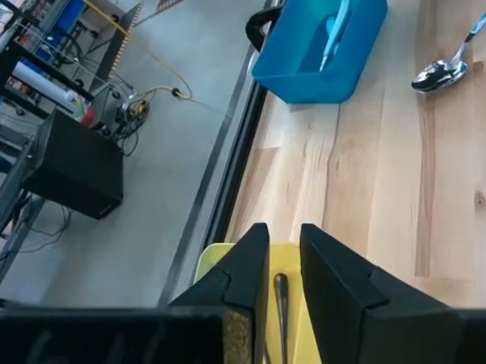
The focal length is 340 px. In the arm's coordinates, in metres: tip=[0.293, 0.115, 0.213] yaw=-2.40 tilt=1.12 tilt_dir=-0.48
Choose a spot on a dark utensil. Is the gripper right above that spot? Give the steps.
Dark utensil: pixel (280, 311)
Going straight down, the gripper lands at: (440, 350)
Offset right in the image ≈ -0.132 m
Offset up in the image ≈ 0.049 m
Image right, in the arm's axes = (cos(yaw), sin(yaw)) = (cos(-2.40), sin(-2.40)) = (-0.737, -0.675)
Image up, in the arm's axes = (-sin(yaw), cos(yaw)) = (0.675, -0.737)
Move = offset right × image right + offset up × image up = -0.132 × (-0.737, -0.675) + 0.049 × (0.675, -0.737) = (0.130, 0.053) m
Target = tip + move = (0.293, 0.115) + (0.130, 0.053) = (0.423, 0.168) m
Length of the move = √(0.130² + 0.053²) = 0.140 m
Lined up (within 0.02 m)? 0.140 ≥ 0.02, so no
